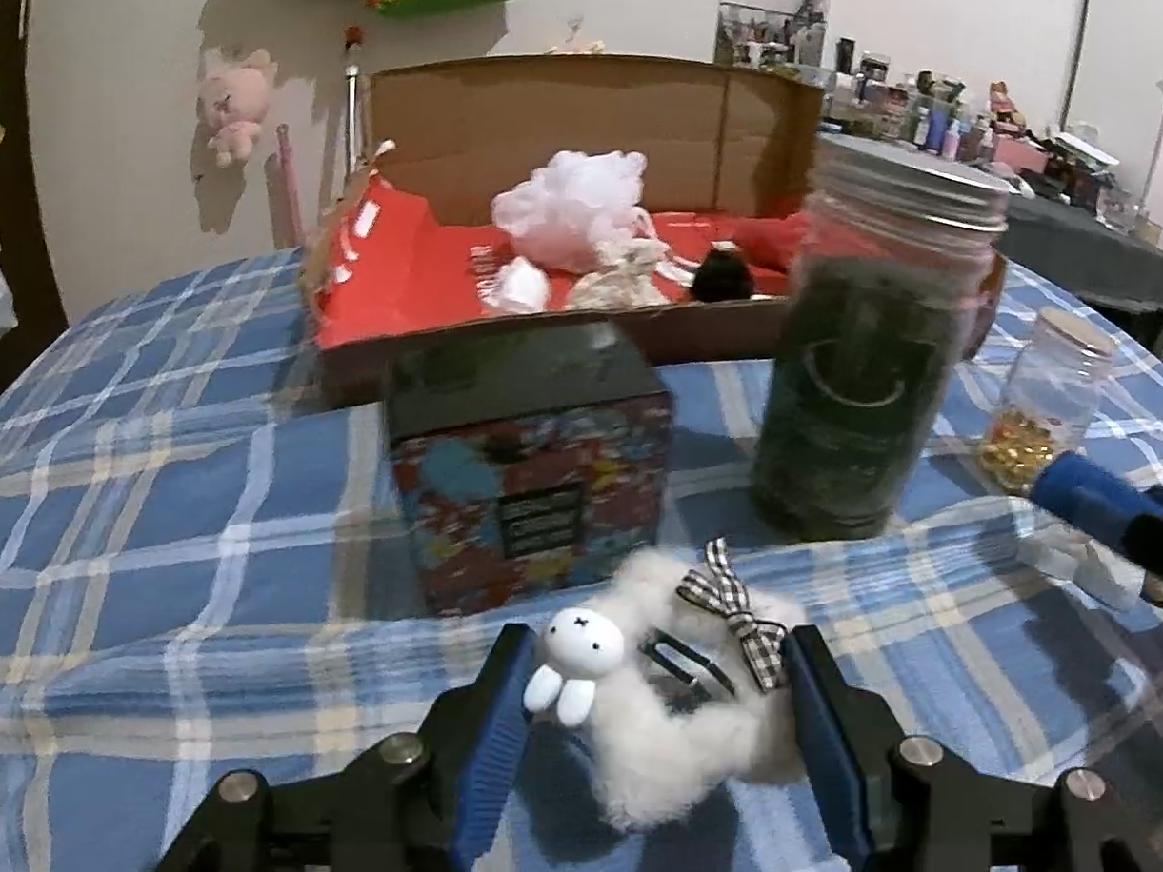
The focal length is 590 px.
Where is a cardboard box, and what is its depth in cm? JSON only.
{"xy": [528, 434], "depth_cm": 12.7}
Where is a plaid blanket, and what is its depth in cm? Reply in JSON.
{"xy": [173, 429], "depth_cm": 20.0}
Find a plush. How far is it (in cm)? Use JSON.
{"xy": [237, 90], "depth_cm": 73.9}
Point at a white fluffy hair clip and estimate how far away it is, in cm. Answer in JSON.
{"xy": [660, 761], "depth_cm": 9.8}
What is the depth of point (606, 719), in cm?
10.2
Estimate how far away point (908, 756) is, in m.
0.074
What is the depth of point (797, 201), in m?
0.455
